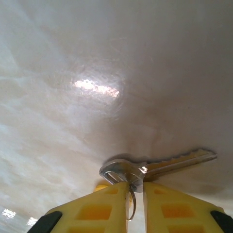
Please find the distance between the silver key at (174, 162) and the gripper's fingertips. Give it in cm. 2.7 cm away.
